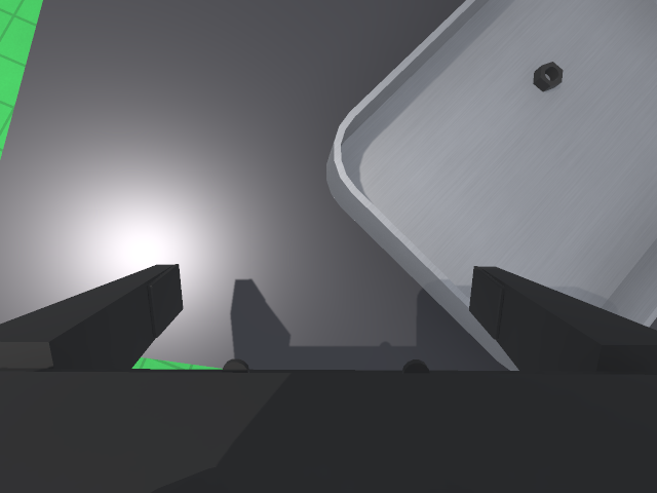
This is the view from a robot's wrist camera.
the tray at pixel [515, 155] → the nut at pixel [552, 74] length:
53 mm
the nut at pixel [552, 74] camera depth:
216 mm
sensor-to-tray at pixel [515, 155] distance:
211 mm
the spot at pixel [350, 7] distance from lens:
212 mm
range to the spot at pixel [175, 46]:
199 mm
